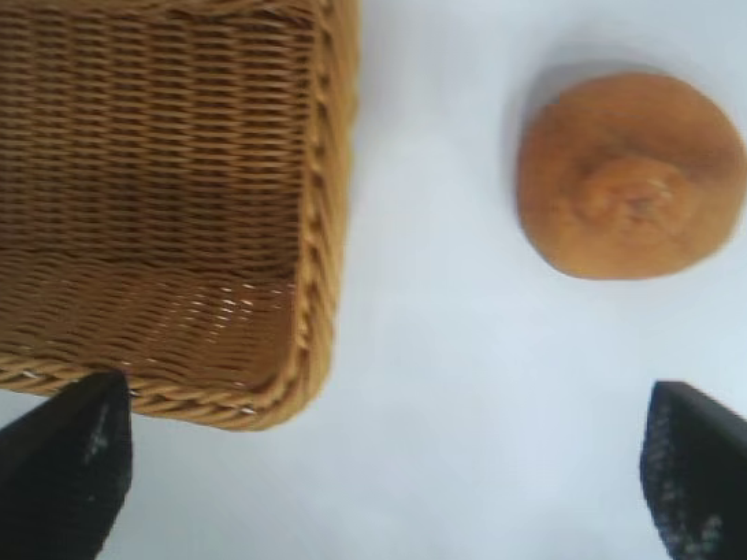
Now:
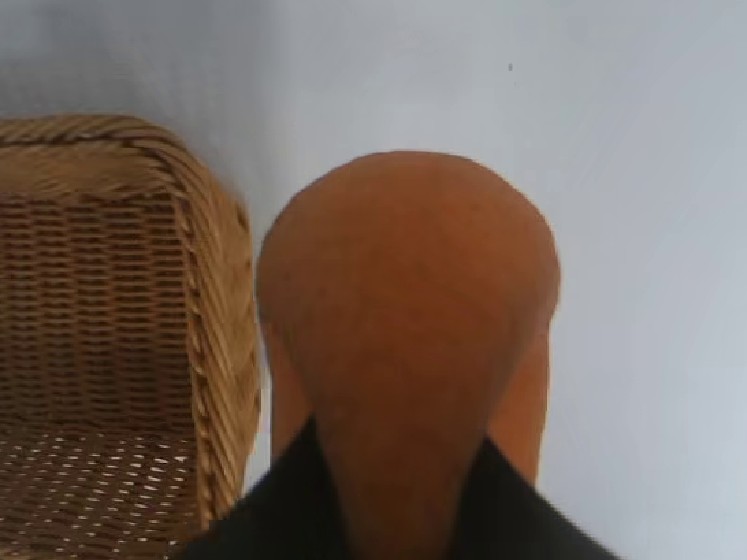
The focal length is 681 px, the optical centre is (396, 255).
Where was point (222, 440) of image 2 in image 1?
[330, 246]
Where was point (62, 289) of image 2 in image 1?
[133, 115]
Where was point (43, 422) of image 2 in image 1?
[98, 258]
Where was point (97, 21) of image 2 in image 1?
out of view
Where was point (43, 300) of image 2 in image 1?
[111, 125]
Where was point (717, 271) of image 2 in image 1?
out of view
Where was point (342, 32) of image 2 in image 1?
out of view
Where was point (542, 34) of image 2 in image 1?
out of view
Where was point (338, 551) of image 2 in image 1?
on the gripper
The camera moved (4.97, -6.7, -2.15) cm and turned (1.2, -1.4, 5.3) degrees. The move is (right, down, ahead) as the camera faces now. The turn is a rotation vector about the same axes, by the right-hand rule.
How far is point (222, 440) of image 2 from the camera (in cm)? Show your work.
Same point in image 1: (330, 246)
Lens distortion: small
With the camera's turn undone = (330, 246) rotated by (-1.2, 1.4, -5.3) degrees = (347, 266)
Disparity in y = 266 - 440 = -174 px
Pixels from centre = 266 - 255 = 11 px
Depth = (focal length × move down - pixels from centre × move ahead) / disparity = (681 × (-6.7) - 11 × (-2.15)) / (-174) = (-4562.7 - (-23.65)) / (-174) = -4539.05 / (-174) = 26.1 cm
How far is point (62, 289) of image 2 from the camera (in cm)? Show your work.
Same point in image 1: (133, 115)
Lens distortion: small
With the camera's turn undone = (133, 115) rotated by (-1.2, 1.4, -5.3) degrees = (142, 155)
Disparity in y = 155 - 289 = -134 px
Pixels from centre = 155 - 255 = -100 px
Depth = (focal length × move down - pixels from centre × move ahead) / disparity = (681 × (-6.7) - (-100) × (-2.15)) / (-134) = (-4562.7 - 215) / (-134) = -4777.7 / (-134) = 35.7 cm
